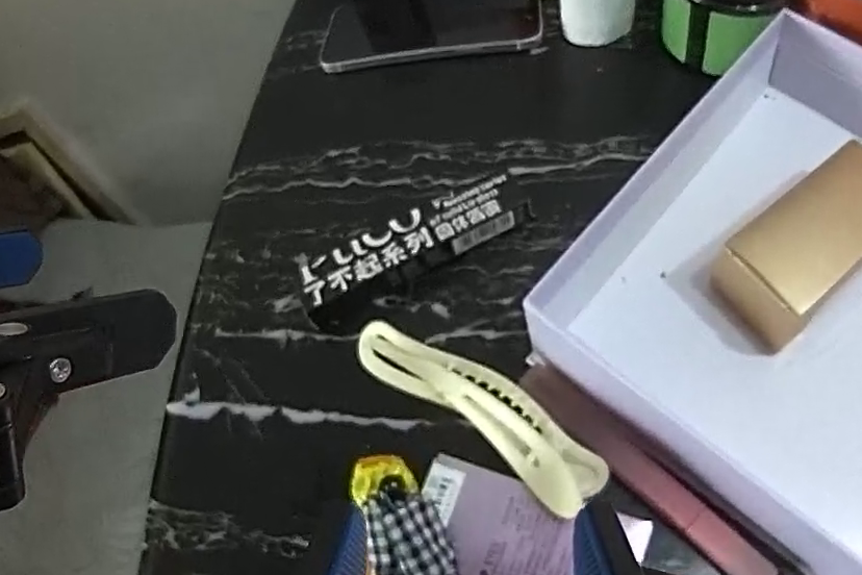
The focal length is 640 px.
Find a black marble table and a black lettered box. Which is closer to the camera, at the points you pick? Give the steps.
Black marble table: pixel (276, 138), depth: about 36.7 cm
Black lettered box: pixel (416, 263), depth: about 30.2 cm
Depths: 30.2 < 36.7
Closer to the camera: black lettered box
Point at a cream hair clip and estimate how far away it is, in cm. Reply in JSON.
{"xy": [484, 419], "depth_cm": 25.2}
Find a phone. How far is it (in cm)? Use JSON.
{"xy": [432, 28], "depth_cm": 37.6}
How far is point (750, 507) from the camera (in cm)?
21.4
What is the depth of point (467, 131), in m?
0.340
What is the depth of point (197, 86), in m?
0.619
